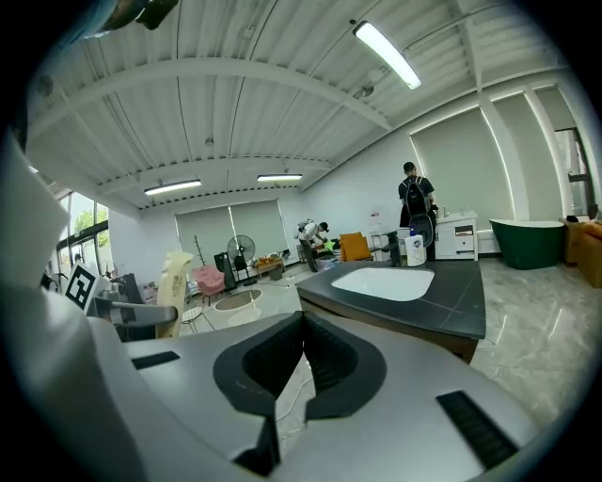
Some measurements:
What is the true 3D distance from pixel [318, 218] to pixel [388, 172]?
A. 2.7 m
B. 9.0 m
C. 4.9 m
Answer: A.
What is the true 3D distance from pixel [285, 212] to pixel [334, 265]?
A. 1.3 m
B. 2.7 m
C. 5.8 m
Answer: B.
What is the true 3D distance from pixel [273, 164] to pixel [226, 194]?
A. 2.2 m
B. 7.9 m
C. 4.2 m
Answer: A.
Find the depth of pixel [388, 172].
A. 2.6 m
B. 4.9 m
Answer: A.
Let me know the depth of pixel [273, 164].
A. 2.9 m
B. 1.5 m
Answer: A.
